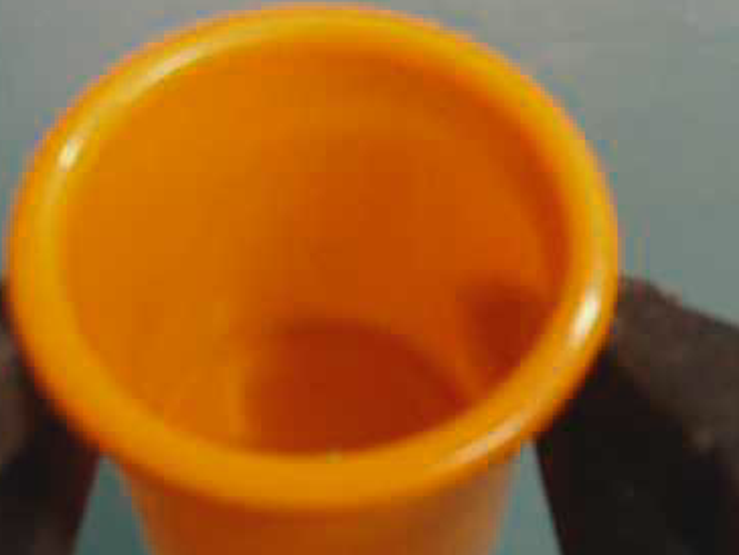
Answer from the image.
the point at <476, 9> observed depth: 10.4 inches
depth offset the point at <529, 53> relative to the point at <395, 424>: 3.7 inches
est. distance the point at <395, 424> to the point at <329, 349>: 0.5 inches
